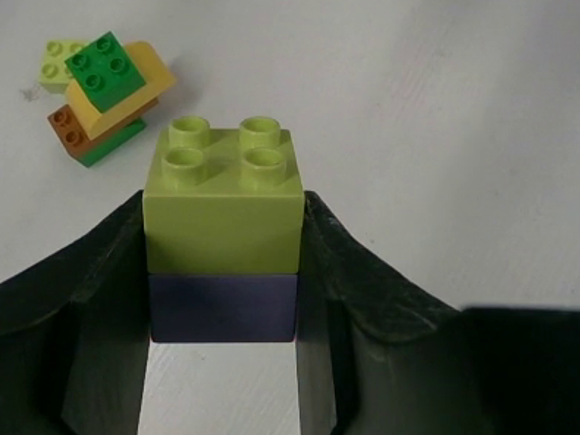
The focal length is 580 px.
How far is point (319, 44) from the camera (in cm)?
37.7
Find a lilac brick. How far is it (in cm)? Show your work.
Pixel: (196, 307)
Edges: (150, 307), (294, 307)
Apparent size = 294 - 150 = 144 px
True size ≈ 3.0 cm
Depth = focal length · true size / apparent size = 580 · 3.0 / 144 = 12.1 cm
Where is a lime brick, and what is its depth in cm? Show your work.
Pixel: (225, 197)
Edges: (144, 195), (303, 195)
Apparent size = 303 - 144 = 159 px
True size ≈ 3.0 cm
Depth = focal length · true size / apparent size = 580 · 3.0 / 159 = 10.9 cm
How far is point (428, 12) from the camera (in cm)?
37.5
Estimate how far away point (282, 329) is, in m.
0.124
